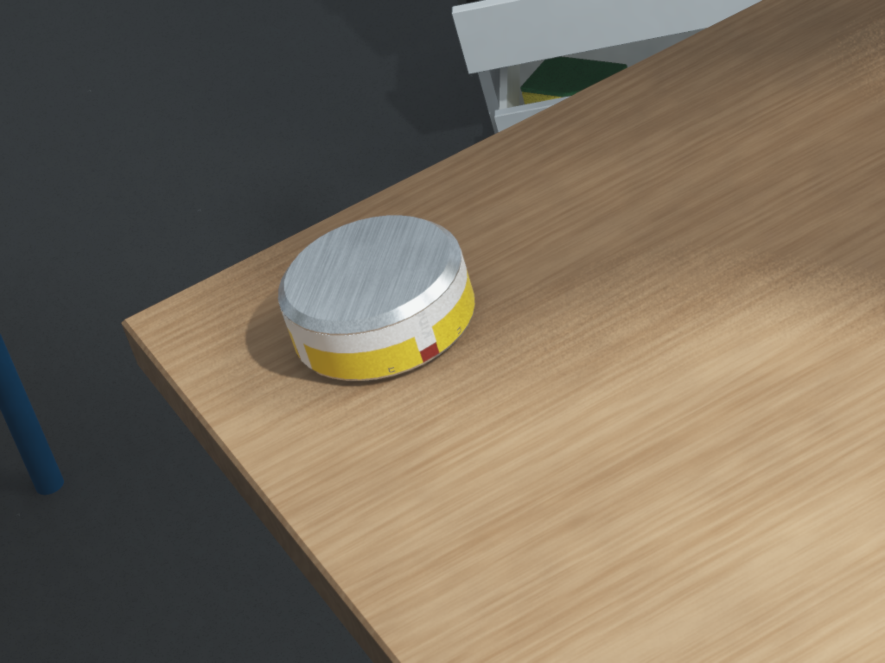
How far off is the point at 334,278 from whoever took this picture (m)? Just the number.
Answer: 1.20
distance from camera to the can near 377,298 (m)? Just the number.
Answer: 1.18
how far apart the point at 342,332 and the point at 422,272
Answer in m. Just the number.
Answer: 0.05
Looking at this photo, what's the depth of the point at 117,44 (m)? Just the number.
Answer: 3.22
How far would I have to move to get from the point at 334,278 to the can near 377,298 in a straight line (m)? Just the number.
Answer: 0.03
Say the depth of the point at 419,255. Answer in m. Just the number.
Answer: 1.20
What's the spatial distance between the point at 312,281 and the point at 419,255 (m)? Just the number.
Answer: 0.05
